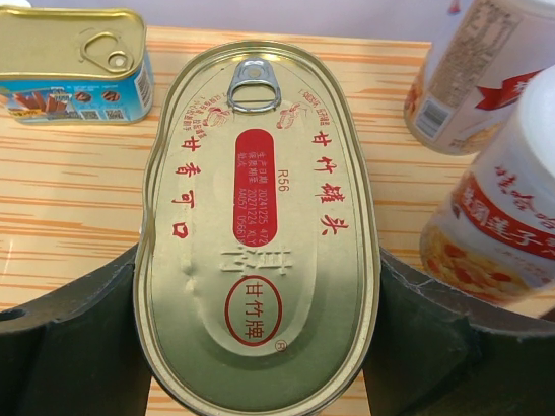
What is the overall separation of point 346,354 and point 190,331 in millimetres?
40

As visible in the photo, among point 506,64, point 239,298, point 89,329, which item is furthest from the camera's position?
point 506,64

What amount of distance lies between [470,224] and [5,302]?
0.235m

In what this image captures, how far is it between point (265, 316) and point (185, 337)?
0.021 metres

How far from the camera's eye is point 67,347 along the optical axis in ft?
0.228

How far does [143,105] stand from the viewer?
25.2cm

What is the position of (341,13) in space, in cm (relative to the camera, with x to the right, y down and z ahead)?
(7.3, -22.1, 44.7)

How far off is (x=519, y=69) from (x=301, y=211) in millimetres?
151

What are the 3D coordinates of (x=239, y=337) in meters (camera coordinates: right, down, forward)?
(-0.010, 0.033, 0.100)

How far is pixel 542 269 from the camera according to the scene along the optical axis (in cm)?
16.4

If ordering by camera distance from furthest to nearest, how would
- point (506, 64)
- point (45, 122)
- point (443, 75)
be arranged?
point (45, 122) → point (443, 75) → point (506, 64)

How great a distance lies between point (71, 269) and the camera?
216 millimetres

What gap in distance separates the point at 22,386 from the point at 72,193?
20.3cm

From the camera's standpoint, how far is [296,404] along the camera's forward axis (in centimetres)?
9.4

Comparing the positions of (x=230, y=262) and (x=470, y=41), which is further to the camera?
(x=470, y=41)

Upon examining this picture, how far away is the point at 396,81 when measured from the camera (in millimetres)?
293

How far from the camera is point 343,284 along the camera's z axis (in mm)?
108

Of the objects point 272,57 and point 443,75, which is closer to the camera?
point 272,57

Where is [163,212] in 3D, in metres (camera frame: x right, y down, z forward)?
(-0.033, 0.001, 0.115)

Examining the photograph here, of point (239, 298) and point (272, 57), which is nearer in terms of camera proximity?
point (239, 298)

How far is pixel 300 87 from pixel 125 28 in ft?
0.497

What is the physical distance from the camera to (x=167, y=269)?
0.351 feet

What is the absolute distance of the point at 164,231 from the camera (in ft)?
0.369
